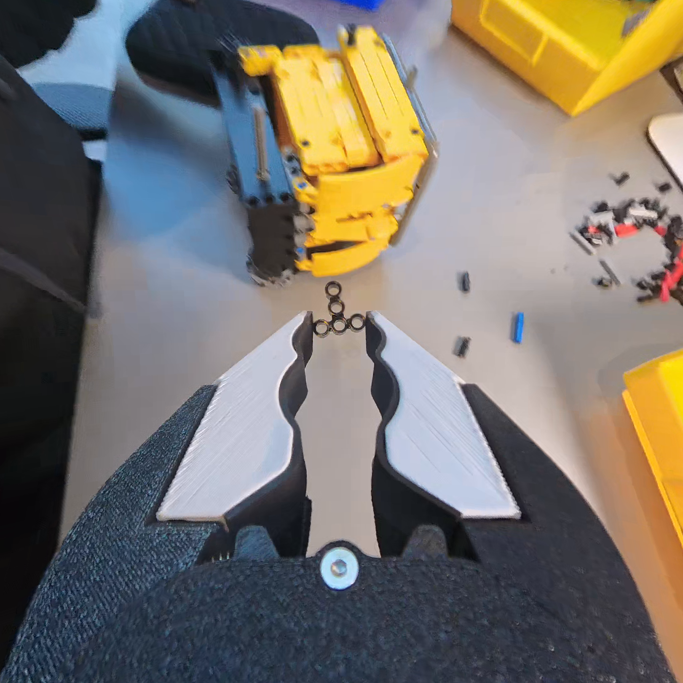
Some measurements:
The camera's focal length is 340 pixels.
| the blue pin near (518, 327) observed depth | 0.250 m. |
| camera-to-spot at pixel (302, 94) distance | 0.185 m. |
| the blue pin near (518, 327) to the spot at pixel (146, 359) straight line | 0.267 m. |
